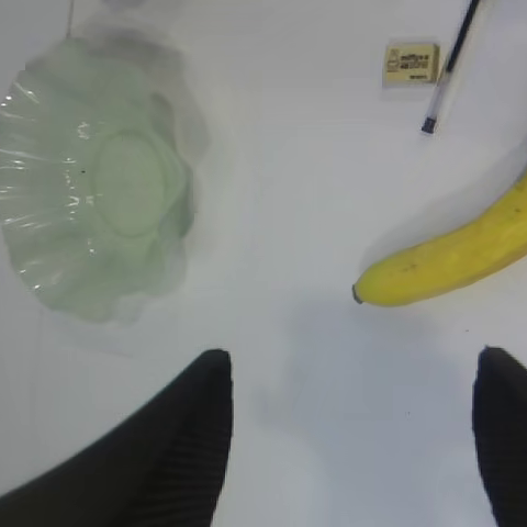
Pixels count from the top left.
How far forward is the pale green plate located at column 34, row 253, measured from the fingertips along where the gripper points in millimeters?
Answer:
335 millimeters
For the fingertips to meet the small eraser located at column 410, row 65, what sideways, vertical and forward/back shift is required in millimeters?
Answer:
right by 37 millimeters, up by 58 millimeters and forward by 245 millimeters
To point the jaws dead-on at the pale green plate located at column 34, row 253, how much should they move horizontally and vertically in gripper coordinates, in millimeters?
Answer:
left by 271 millimeters and down by 101 millimeters
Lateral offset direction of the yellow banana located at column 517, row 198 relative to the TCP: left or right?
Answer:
right
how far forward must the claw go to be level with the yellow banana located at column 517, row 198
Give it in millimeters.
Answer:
172 millimeters
